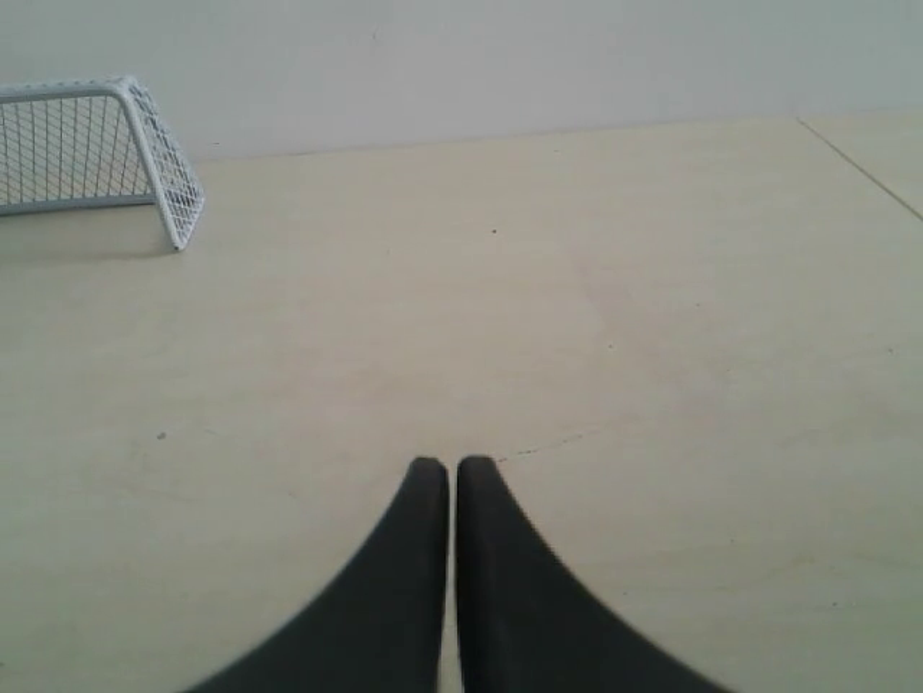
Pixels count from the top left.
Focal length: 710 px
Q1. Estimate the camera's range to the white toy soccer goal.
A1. The depth is 61.2 cm.

